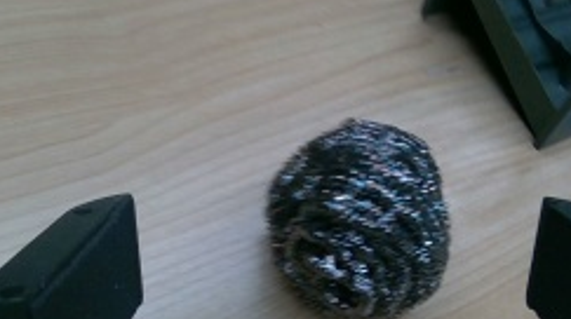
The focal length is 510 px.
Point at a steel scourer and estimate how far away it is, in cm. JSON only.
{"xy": [360, 219], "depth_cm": 13.4}
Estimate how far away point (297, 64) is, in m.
0.230
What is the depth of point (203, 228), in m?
0.180
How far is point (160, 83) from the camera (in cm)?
21.3
